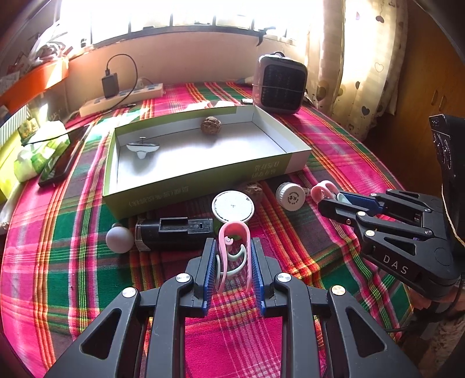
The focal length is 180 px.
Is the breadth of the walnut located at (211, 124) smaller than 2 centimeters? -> No.
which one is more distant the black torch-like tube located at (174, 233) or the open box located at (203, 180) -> open box
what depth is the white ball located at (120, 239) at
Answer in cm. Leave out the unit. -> 12.3
